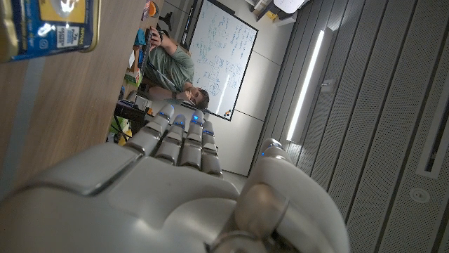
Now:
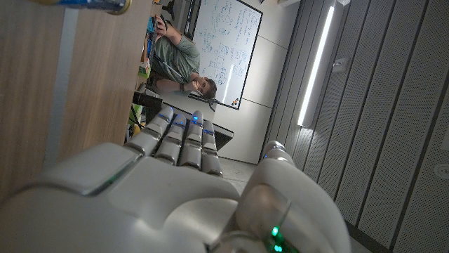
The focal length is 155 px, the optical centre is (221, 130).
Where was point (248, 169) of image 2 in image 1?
[237, 181]
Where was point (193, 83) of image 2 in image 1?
[186, 92]
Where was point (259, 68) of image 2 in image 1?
[252, 82]
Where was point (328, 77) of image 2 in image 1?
[317, 96]
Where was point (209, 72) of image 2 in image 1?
[203, 82]
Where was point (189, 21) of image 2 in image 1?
[186, 32]
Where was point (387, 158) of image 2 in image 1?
[368, 179]
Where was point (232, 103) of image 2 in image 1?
[224, 114]
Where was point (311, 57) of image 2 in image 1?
[302, 76]
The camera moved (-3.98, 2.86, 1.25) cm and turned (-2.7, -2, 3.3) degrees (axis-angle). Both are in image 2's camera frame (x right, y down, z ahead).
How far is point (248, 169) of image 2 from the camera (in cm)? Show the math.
Same point in image 1: (237, 181)
Lens distortion: small
With the camera's turn undone = (237, 181) rotated by (2.7, 2, -3.3) degrees = (245, 172)
Disparity in x = 245 - 248 = -3 px, too small to triangulate
Depth ≈ 208.6 cm
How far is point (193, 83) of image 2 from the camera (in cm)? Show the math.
Same point in image 1: (186, 92)
Lens distortion: small
With the camera's turn undone = (186, 92) rotated by (2.7, 2, -3.3) degrees = (189, 86)
Disparity in x = 189 - 193 = -4 px, too small to triangulate
Depth ≈ 147.7 cm
